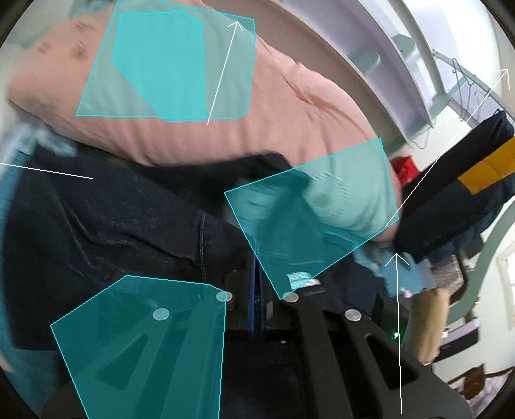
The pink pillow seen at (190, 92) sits 204 mm from the camera.
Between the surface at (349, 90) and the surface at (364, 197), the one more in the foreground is the surface at (364, 197).
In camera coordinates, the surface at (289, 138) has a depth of 288 mm.
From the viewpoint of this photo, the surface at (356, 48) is 581 mm away.
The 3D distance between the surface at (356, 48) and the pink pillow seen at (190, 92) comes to 838 mm.
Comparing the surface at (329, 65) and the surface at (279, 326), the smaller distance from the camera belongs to the surface at (279, 326).
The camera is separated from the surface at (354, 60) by 621 mm.
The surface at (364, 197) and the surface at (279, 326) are 407 mm apart.
